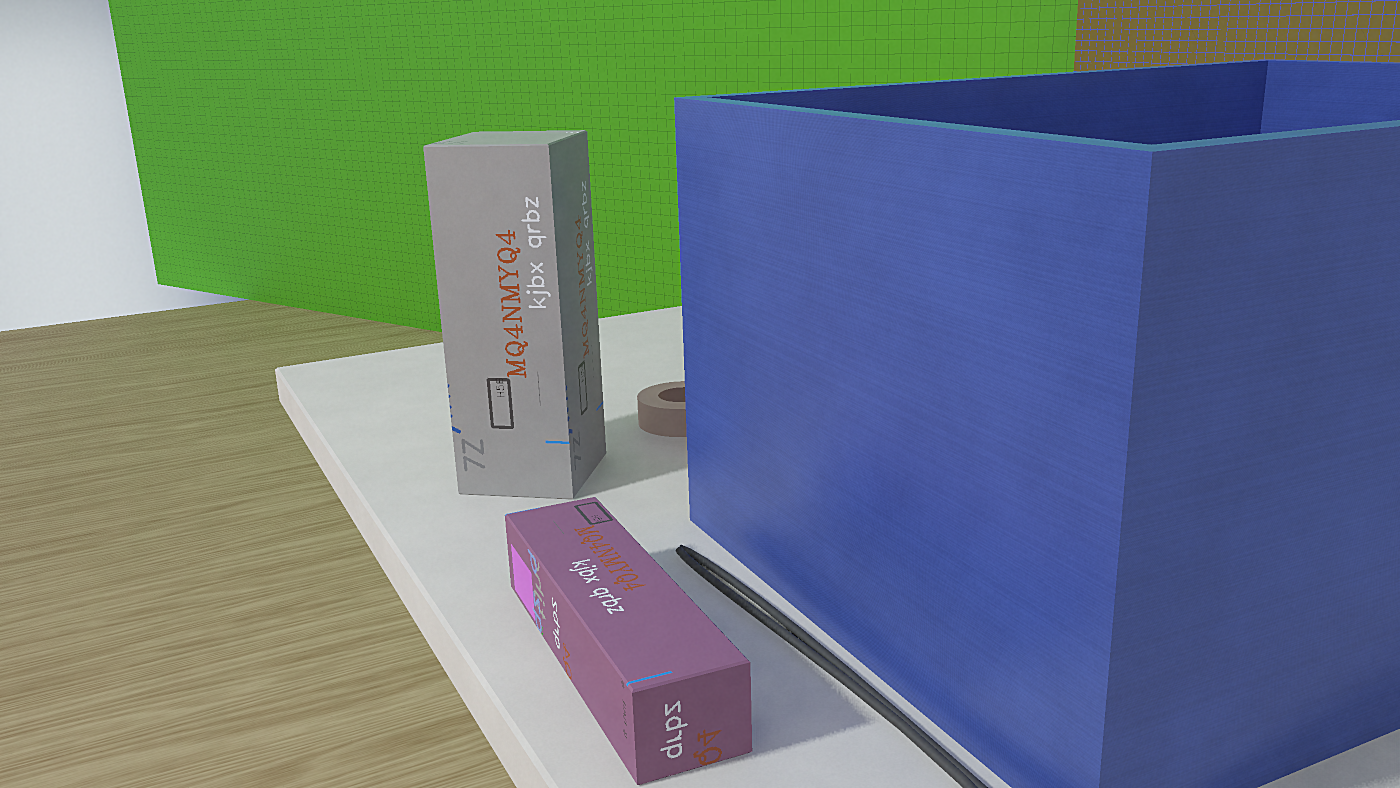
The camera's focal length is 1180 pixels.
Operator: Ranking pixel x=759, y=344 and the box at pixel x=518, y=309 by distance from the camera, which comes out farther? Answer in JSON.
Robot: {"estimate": "box at pixel x=518, y=309"}
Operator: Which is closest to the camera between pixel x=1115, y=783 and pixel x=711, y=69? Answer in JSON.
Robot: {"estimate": "pixel x=1115, y=783"}
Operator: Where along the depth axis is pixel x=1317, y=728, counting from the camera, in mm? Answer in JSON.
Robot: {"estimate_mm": 411}
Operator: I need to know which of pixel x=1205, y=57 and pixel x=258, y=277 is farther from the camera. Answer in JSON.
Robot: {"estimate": "pixel x=258, y=277"}
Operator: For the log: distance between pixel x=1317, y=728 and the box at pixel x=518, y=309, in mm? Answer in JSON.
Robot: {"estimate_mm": 417}
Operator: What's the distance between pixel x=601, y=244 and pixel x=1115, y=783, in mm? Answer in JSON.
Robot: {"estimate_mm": 3320}
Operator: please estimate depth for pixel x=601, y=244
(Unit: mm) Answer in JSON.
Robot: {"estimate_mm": 3611}
